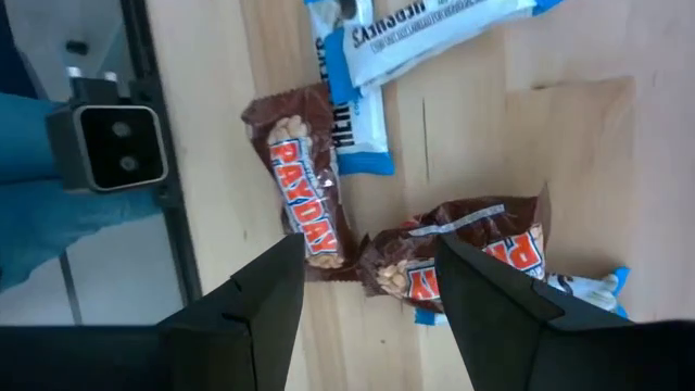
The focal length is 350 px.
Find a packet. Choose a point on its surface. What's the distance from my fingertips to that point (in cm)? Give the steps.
Where the fingertips would meet: at (380, 254), depth ~ 10.9 cm
Packet: at (288, 118), depth ~ 15.5 cm
Ahead = object depth - fingertip depth = 15.5 - 10.9 = 4.6 cm
Right of the fingertips ~ -3.6 cm
Down from the fingertips ~ -5.1 cm
Distance = sqrt(ahead**2 + right**2 + down**2) = sqrt(4.6**2 + (-3.6)**2 + (-5.1)**2) = 7.8 cm
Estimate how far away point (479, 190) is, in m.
0.16
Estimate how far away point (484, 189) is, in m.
0.16
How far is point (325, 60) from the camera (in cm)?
15.8
